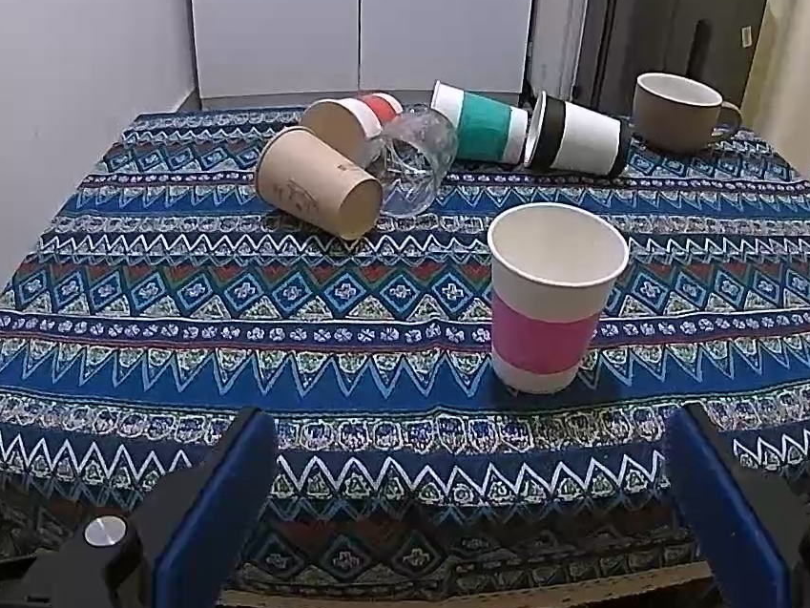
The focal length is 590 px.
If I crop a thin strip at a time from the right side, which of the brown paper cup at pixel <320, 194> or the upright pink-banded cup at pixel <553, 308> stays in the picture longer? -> the brown paper cup
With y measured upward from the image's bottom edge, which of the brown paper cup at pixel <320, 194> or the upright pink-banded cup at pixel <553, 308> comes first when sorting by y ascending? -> the upright pink-banded cup
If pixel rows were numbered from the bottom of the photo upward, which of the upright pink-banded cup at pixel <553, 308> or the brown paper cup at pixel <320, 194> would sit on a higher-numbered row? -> the brown paper cup
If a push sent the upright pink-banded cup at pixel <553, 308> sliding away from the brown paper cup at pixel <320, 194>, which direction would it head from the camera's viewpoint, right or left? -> right
